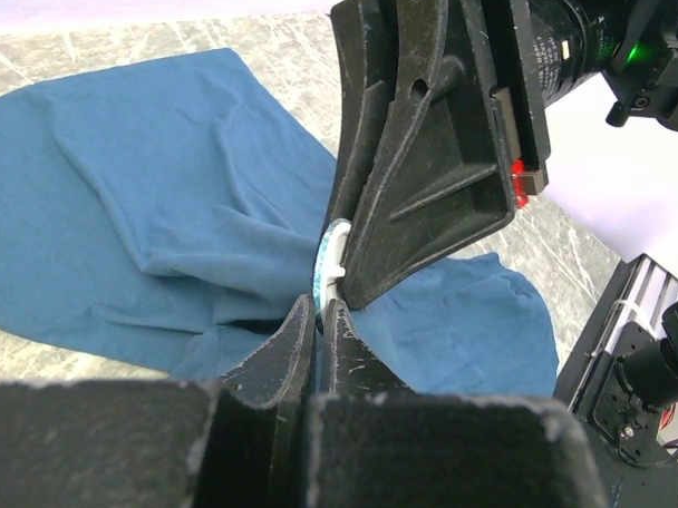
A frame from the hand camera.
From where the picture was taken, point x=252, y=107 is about 57.7 cm away.
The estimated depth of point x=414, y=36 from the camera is 14.8 cm.
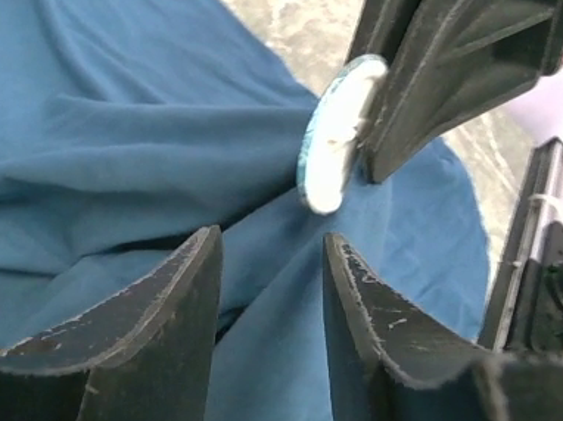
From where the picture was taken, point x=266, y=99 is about 46.6 cm away.
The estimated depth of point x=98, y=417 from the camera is 6.2 cm.
